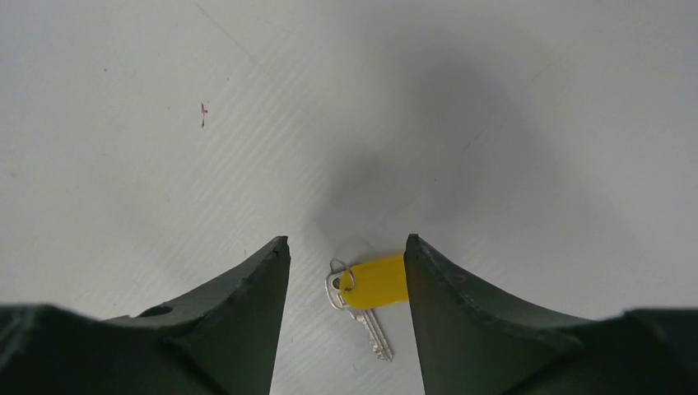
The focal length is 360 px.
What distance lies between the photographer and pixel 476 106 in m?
0.156

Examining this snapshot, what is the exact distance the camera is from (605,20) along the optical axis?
0.472 ft

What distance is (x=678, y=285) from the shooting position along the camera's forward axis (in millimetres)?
155

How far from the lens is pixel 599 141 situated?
0.151 metres

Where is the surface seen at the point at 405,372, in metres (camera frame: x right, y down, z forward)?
(0.028, 0.087, 0.179)

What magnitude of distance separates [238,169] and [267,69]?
50mm

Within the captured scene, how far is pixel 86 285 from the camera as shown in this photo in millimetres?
200

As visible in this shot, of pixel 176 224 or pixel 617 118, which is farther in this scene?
pixel 176 224

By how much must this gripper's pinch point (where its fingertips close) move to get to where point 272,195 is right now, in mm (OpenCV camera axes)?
(-37, -20, 26)

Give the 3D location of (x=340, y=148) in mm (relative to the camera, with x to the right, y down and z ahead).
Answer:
(-4, -25, 167)

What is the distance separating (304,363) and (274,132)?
12.1 centimetres

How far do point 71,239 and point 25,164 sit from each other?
1.90 inches

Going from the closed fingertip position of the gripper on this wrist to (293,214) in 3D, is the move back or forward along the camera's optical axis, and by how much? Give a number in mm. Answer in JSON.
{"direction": "forward", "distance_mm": 26}

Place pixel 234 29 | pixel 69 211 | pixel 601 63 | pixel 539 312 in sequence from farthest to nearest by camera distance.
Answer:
pixel 69 211, pixel 234 29, pixel 601 63, pixel 539 312

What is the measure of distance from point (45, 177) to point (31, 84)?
4.9 centimetres

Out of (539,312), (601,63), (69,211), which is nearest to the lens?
(539,312)

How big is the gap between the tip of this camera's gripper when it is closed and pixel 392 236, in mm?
30

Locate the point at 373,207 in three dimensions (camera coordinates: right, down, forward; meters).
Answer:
(0.011, 0.003, 0.169)

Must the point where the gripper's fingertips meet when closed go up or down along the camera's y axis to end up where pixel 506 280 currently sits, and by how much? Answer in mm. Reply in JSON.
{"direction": "down", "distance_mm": 19}

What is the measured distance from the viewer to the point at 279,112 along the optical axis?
0.169 m

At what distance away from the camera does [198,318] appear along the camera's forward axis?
0.219 feet

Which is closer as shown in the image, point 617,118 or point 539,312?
point 539,312

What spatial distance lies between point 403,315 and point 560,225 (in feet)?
0.274

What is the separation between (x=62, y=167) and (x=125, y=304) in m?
0.083

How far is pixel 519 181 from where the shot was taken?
0.158m

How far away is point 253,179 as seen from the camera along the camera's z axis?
17.6 centimetres

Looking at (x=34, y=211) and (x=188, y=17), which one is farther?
(x=34, y=211)
